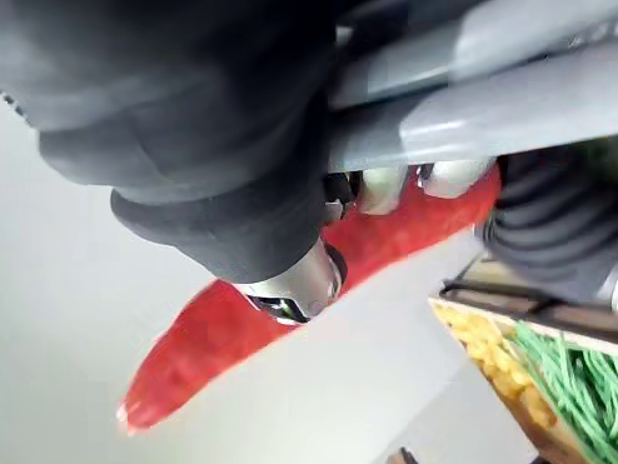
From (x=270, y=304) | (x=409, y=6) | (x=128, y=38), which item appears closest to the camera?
(x=128, y=38)

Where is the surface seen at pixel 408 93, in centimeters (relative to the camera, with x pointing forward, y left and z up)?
(7.7, -2.0, 2.8)

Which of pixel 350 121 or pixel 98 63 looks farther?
pixel 350 121

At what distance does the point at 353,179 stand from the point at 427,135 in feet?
0.148

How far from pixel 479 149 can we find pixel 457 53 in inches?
0.78

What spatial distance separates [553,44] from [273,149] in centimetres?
5.1

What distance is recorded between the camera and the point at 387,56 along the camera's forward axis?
75 mm

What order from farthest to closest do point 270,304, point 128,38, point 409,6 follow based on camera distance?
point 270,304 > point 409,6 > point 128,38

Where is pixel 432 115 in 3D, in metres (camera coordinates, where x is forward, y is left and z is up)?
(0.075, -0.024, 0.023)

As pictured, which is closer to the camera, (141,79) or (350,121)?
(141,79)

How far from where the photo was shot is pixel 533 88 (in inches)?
2.58

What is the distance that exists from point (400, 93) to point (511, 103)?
0.067ft

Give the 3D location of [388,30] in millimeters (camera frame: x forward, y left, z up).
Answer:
(74, -15, 38)

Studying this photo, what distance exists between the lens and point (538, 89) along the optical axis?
0.065 metres

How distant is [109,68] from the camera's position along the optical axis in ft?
0.173

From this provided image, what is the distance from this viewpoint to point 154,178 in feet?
0.204

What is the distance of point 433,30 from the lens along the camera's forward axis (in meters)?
0.067

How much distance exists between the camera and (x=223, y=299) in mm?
167

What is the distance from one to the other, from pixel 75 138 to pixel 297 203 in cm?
3.8

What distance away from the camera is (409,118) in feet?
0.257

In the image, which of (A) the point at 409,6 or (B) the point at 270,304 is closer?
(A) the point at 409,6

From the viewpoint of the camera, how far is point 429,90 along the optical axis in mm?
75
